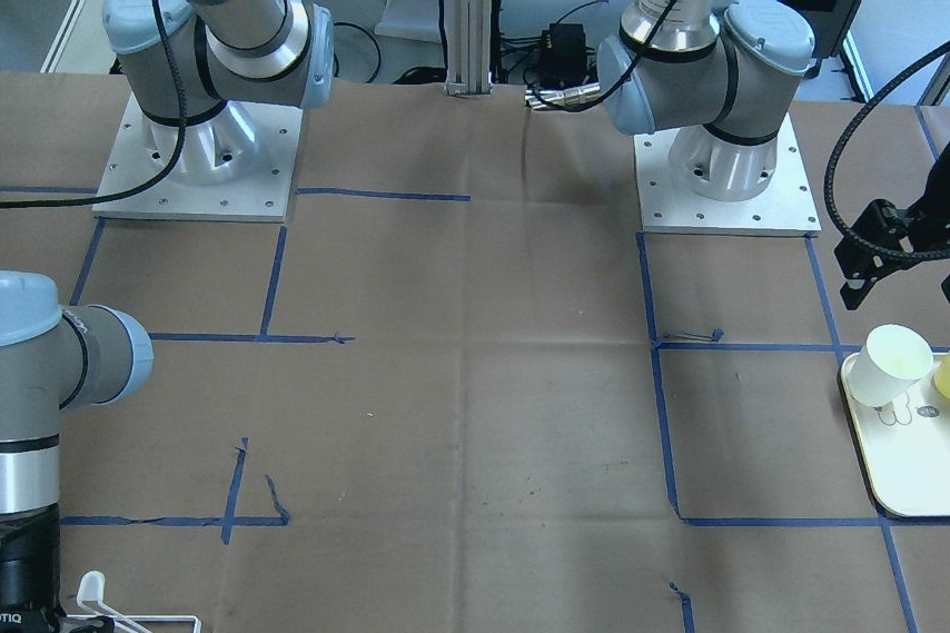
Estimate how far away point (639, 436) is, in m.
0.915
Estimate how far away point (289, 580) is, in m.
0.814
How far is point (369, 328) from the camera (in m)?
0.976
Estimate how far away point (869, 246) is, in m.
0.561
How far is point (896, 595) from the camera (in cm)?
83.3
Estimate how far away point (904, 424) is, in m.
0.944
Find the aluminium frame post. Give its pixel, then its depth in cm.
(467, 22), 108.8 cm
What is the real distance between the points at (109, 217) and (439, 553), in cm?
65.5
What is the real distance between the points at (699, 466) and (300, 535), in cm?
45.5
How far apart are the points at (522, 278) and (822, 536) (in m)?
0.489
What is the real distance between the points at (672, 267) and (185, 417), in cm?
64.4
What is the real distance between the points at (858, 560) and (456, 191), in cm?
70.7
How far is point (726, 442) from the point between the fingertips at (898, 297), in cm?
31.3
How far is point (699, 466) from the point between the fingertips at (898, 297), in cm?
32.1
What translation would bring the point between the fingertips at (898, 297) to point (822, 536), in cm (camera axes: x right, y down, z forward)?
2.2, 23.6, 21.9
